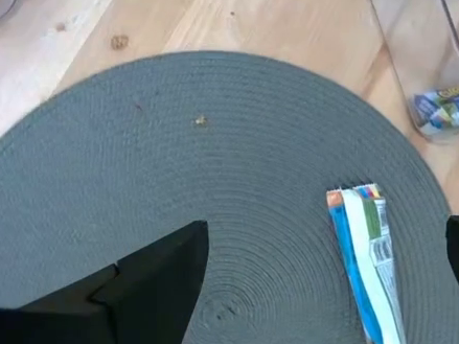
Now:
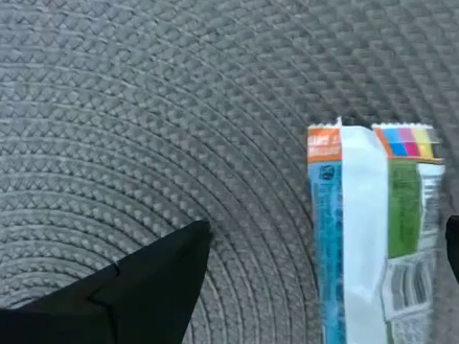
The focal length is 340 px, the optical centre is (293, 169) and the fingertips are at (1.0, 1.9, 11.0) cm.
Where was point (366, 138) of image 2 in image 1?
[352, 193]
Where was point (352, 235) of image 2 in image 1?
[354, 233]
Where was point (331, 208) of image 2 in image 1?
[343, 224]
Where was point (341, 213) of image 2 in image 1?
[348, 225]
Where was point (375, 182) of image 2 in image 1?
[359, 210]
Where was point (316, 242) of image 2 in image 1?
[338, 240]
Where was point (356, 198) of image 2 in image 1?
[353, 218]
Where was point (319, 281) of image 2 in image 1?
[343, 257]
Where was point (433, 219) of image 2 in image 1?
[385, 221]
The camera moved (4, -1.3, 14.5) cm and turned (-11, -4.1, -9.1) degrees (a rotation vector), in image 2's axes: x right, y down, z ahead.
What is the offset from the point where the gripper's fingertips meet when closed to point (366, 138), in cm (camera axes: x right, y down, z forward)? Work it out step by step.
Same point in image 1: (352, 193)
Lens distortion: small, but the point shifts too little to triangulate reliably
Depth by eye ≈ 10.0 cm
Right of the camera = (x − centre x) × depth ÷ focal length = (366 − 293) × 10.0 ÷ 340 = 2.1 cm
Down from the camera = (y − centre y) × depth ÷ focal length = (138 − 169) × 10.0 ÷ 340 = -0.9 cm
Offset = (right, down, depth) − fingertips = (2.1, -0.9, 10.0) − (1.0, 1.9, 11.0) = (1.1, -2.8, -1.0) cm
Between the fingers? no
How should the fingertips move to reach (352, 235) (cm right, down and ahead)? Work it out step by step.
Same point in image 1: (354, 233)
Lens distortion: small
Without the rotation = (354, 233) rotated by (11, 4.1, 9.1) degrees = (372, 178)
Parallax in y = 178 − 235 = -57 px
Pixels from centre = 178 − 169 = 9 px
Depth = (focal length × move down − pixels from centre × move ahead) ÷ parallax = (340 × (-1.3) − 9 × 14.5) ÷ (-57) = (-442 − 130.5) ÷ (-57) = -572.5 ÷ (-57) = 10.0 cm
Right of the camera = (x − centre x) × depth ÷ focal length = (352 − 293) × 10.0 ÷ 340 = 1.7 cm
Down from the camera = (y − centre y) × depth ÷ focal length = (235 − 169) × 10.0 ÷ 340 = 1.9 cm
Offset = (right, down, depth) − fingertips = (1.7, 1.9, 10.0) − (1.0, 1.9, 11.0) = (0.7, 0.0, -1.0) cm
Between the fingers? yes
